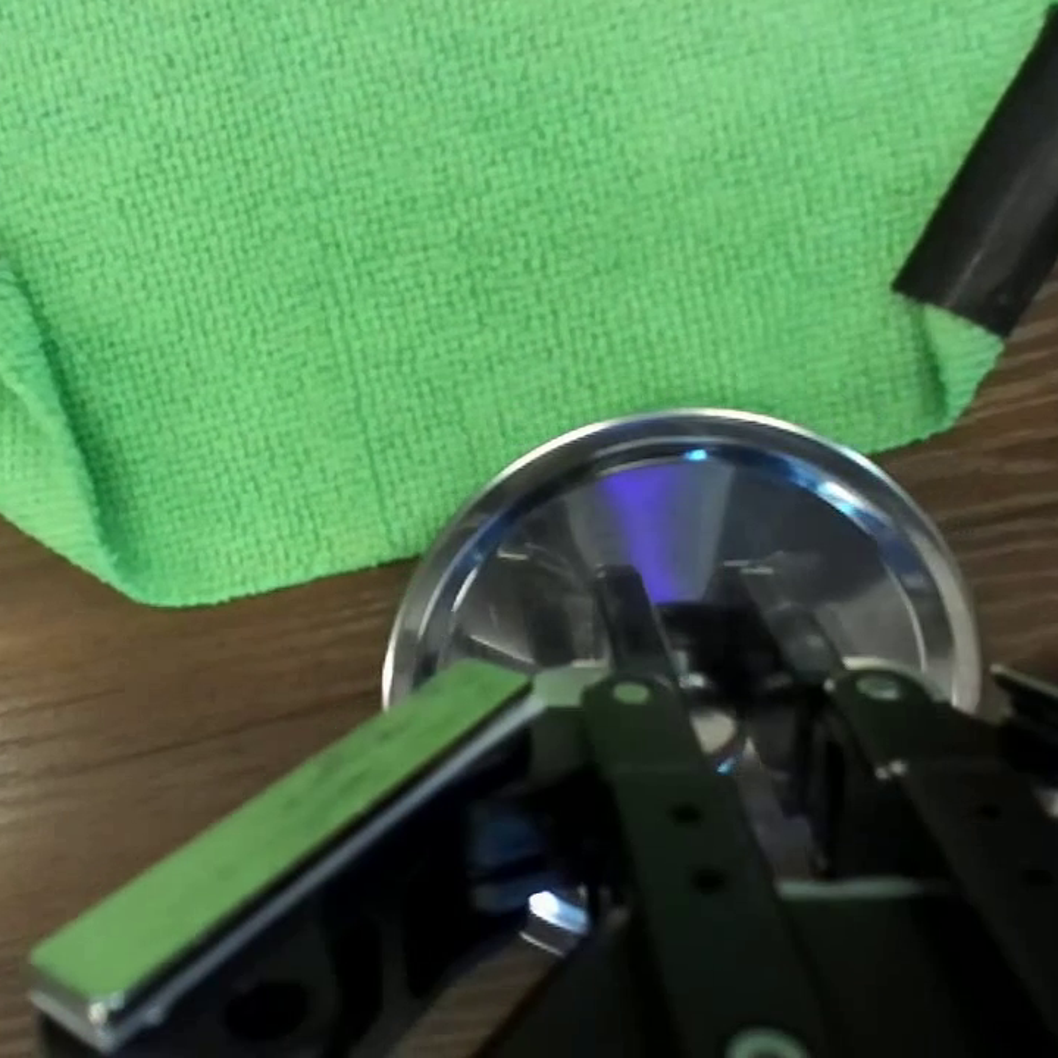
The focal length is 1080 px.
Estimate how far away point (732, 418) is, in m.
0.171
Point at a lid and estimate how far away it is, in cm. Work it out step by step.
Position in the image: (678, 494)
Opposite edges: (423, 557), (953, 561)
Apparent size = sqrt((953 - 423)**2 + (561 - 557)**2) = 530 px
Actual size ~ 8.5 cm
Distance from the camera = focal length * actual size / apparent size = 1080 * 8.5 / 530 = 17.3 cm
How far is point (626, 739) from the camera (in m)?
0.117
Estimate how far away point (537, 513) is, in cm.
17.5
